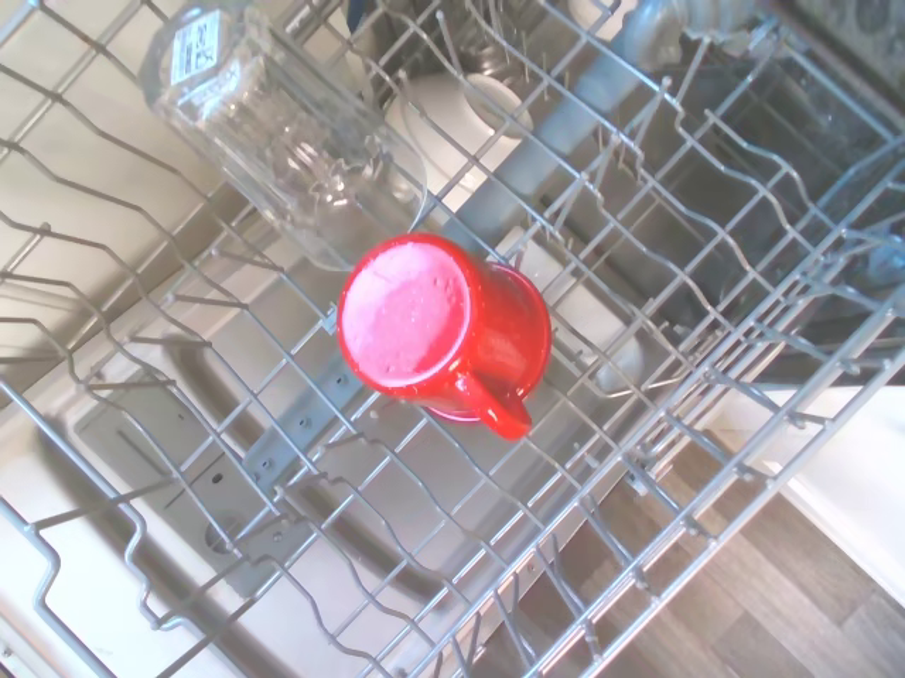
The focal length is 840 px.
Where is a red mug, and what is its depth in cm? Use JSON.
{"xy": [444, 331], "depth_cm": 38.3}
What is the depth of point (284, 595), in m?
0.739
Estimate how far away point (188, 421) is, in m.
0.727
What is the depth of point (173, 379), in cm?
75.8
